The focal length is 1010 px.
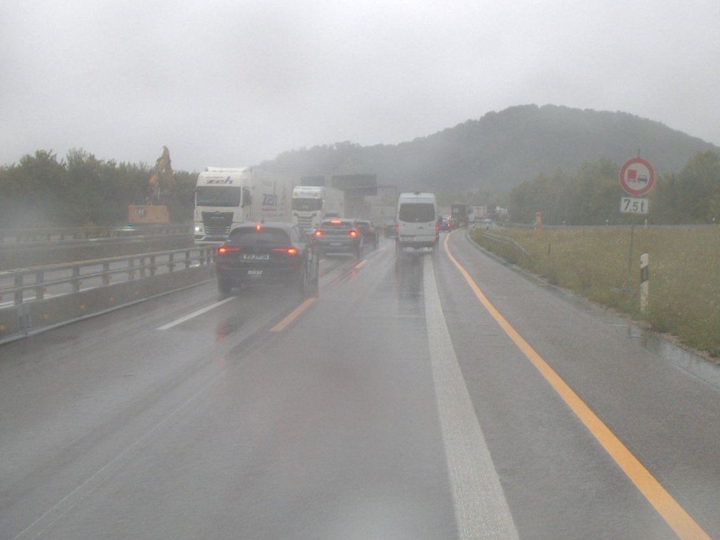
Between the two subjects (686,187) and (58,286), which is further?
(686,187)

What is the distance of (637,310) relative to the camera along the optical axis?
17.7 meters

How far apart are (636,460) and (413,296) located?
3758 centimetres

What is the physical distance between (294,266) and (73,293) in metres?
4.91

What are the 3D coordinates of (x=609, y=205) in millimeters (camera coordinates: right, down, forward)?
(5095, -1257, 20250)

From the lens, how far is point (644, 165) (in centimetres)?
2004

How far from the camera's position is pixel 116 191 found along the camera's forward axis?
17.1 meters

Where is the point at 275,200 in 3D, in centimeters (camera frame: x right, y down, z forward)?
(-162, -128, 1936)

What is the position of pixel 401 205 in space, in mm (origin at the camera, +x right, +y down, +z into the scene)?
(1840, -2707, 44369)

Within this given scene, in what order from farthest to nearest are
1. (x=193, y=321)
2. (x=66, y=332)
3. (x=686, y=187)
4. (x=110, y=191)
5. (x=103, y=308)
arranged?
(x=686, y=187) → (x=110, y=191) → (x=103, y=308) → (x=193, y=321) → (x=66, y=332)

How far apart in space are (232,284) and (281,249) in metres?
1.12

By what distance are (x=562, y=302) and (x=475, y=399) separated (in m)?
11.9

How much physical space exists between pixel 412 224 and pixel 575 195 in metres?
23.8

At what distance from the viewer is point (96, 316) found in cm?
1635

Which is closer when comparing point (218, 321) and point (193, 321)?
point (193, 321)

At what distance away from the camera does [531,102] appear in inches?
802

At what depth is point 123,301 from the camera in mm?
17209

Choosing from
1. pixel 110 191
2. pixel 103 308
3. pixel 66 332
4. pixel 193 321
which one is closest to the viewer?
pixel 66 332

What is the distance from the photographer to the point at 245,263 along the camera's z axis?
19332 millimetres

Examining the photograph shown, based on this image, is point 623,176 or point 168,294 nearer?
point 168,294

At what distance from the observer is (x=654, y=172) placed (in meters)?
20.1

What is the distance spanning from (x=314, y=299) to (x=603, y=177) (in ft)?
20.7

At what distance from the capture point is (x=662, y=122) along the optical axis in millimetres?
19914
